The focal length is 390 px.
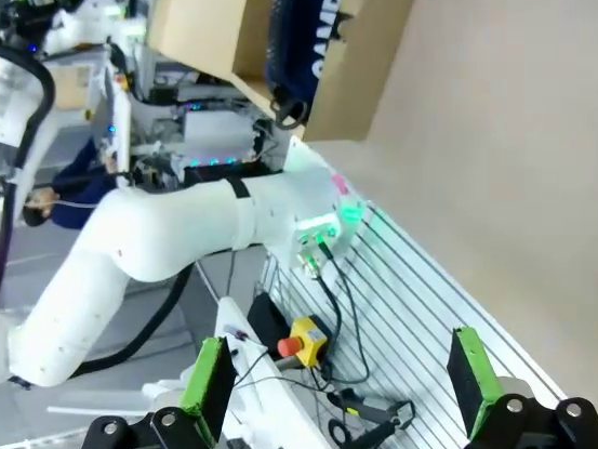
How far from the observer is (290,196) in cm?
66.1

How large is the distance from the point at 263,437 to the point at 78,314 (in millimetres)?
625

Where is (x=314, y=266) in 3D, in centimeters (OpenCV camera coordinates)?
(2.6, 7.4, 69.2)

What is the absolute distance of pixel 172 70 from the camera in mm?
1946

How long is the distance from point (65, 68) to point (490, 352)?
2.946 metres

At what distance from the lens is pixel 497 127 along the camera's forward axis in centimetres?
30.0

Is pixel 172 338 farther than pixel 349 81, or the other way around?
pixel 172 338

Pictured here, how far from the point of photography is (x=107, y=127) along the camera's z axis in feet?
7.617

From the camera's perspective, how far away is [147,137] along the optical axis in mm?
2141

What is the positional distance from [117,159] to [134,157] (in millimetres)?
178

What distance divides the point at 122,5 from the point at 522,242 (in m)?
2.805

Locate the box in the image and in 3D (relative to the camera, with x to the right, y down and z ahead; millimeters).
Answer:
[355, 78], at (55, -145, 372)

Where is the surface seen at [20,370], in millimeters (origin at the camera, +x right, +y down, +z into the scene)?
(-423, 212, 460)

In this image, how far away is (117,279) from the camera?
0.513 metres

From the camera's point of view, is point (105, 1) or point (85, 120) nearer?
point (105, 1)

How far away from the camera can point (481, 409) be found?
3.53 inches

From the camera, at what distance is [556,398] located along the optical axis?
1.280 feet
